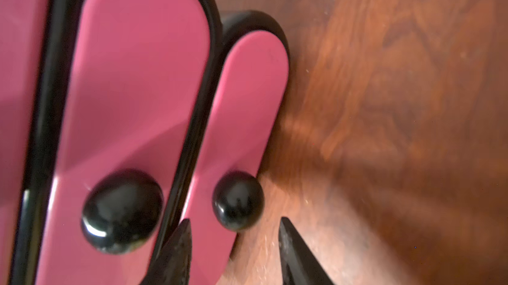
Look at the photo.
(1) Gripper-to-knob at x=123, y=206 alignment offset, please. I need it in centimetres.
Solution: left: 4.2, up: 2.6
